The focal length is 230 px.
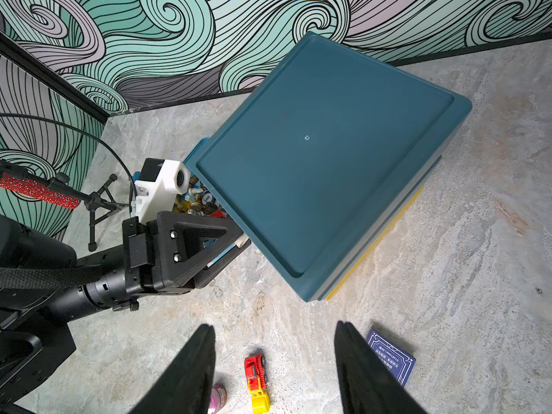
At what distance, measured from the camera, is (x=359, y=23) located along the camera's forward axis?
45.6 centimetres

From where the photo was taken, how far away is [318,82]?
0.239 m

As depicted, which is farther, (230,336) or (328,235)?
(230,336)

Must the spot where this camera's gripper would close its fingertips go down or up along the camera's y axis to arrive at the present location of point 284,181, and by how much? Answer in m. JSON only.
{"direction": "up", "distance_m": 0.072}

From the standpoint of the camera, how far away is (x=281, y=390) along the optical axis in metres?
0.358

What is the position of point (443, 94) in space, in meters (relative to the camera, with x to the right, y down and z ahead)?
(0.137, -0.087, 0.195)

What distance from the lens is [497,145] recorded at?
0.376m

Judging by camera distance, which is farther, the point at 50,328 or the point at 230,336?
the point at 230,336

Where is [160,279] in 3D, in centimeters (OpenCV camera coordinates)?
(-10.2, 6.0, 20.2)

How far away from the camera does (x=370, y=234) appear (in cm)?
19.2

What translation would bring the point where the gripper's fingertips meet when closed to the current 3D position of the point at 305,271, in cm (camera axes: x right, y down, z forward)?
(2.5, -0.3, 8.8)

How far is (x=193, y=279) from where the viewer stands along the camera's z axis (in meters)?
0.231

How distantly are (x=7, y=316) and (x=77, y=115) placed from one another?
709 millimetres

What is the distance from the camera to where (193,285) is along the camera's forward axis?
9.09 inches

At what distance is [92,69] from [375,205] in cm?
76.9

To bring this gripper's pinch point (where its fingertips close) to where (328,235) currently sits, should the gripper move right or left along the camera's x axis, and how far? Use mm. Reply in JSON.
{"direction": "right", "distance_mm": 45}

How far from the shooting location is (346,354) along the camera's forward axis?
0.280 ft

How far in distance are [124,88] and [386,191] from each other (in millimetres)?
747

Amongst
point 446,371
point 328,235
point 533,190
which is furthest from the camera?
point 533,190

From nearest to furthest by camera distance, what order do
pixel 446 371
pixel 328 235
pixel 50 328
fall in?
pixel 328 235
pixel 50 328
pixel 446 371

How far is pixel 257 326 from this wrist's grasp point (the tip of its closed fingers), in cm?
33.0

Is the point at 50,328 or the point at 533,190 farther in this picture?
the point at 533,190

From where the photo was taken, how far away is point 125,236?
214 mm

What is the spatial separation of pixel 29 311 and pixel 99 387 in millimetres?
370

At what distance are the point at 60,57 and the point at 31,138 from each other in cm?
21.1

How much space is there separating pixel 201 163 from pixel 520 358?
44.6 cm

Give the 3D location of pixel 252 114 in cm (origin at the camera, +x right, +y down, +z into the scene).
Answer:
(-2.6, -9.5, 25.2)
